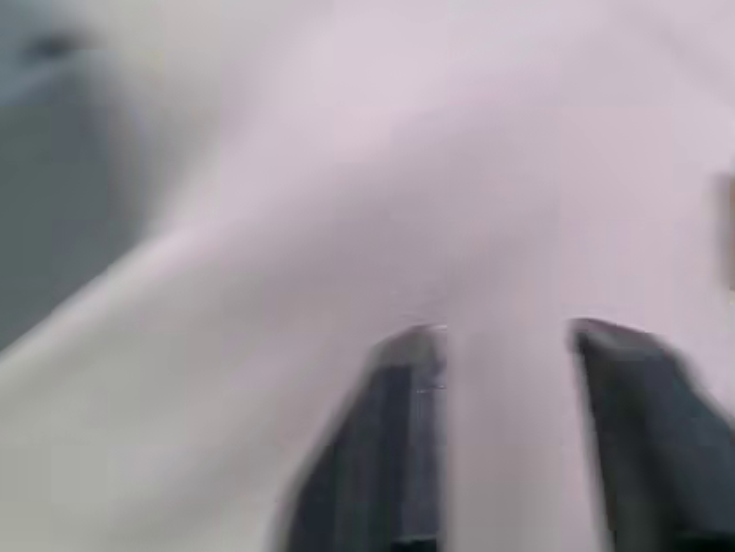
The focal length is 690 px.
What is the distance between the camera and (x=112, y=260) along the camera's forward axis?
0.150m

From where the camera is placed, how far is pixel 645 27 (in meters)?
0.203

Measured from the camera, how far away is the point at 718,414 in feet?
0.229

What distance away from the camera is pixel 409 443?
0.070m

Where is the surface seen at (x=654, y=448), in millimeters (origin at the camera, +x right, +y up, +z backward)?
(29, -17, -66)

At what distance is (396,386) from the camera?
7.8 centimetres

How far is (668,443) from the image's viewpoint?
6.5 centimetres

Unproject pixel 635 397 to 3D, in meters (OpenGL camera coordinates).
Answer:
(0.029, -0.013, -0.073)

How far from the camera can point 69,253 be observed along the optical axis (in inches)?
5.49

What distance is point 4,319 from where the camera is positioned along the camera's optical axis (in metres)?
0.137

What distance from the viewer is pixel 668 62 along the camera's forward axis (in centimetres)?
19.6

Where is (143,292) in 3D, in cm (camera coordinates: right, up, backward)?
(-4.6, -0.4, -14.9)
